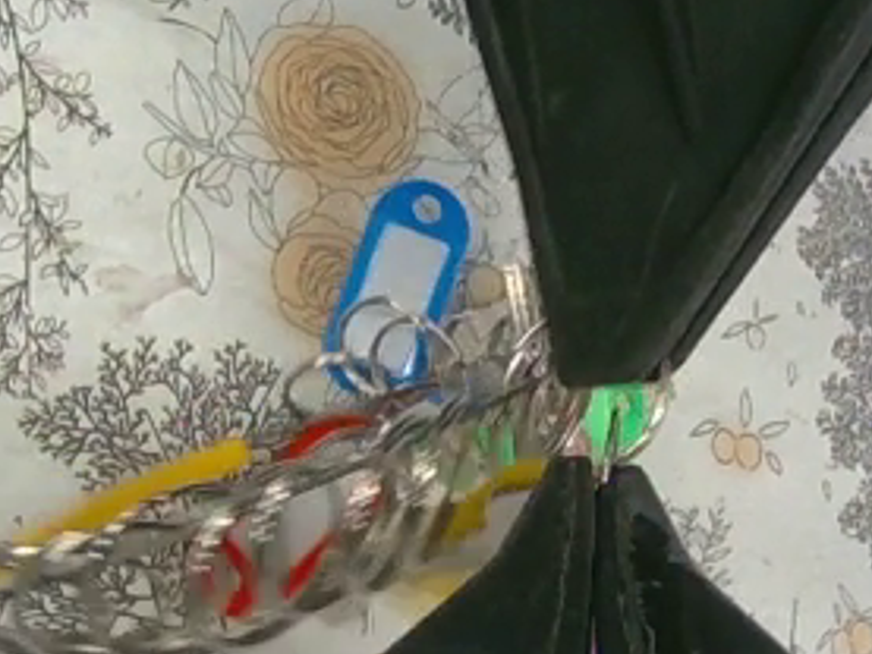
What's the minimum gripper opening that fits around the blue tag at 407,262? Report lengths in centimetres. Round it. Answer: Looks like 2 cm.
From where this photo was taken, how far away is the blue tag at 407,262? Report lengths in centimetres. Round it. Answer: It's about 27 cm away.
